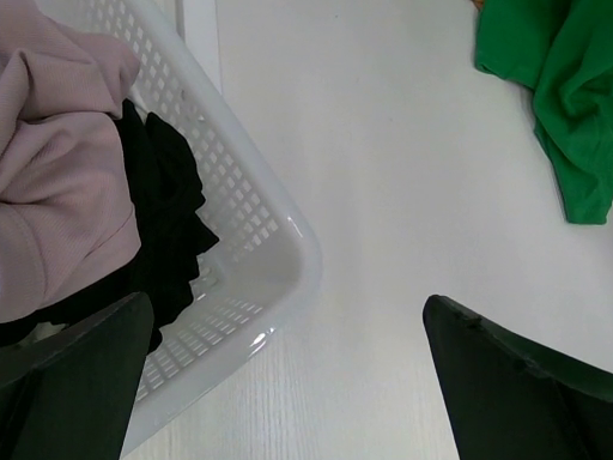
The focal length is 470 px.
Question: Which is further off, point x=158, y=109 or point x=570, y=285?
Answer: point x=570, y=285

Question: So how far away from us is point x=138, y=18 in this picture (metres)?
Answer: roughly 0.302 metres

Question: Which is nearer in depth, point x=322, y=423 or point x=7, y=300?
Answer: point x=7, y=300

Question: Need depth of point x=105, y=422 from the camera. Answer in metres.
Answer: roughly 0.109 metres

Question: is point x=173, y=165 further away than 0.4 metres from cam
Answer: no

Question: how far is it point x=322, y=423 to point x=173, y=165
Answer in metres.
Answer: roughly 0.231 metres

